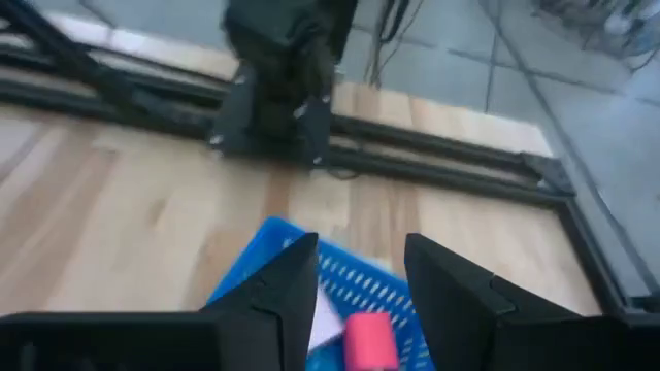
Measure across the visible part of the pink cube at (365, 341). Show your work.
True span ≈ 3.6 cm
Endpoints: (343, 341), (395, 341)
Span in the image = 395 − 343 = 52 px
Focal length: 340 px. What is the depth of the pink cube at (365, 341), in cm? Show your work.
Depth = focal length × true span / span in the image = 340 × 3.6 / 52 = 23.5 cm
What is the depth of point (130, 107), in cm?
33.5
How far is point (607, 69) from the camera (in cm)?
314.4
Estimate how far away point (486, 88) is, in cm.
241.5
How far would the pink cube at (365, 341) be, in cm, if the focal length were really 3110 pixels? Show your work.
Depth = focal length × true span / span in the image = 3110 × 3.6 / 52 = 215.3 cm
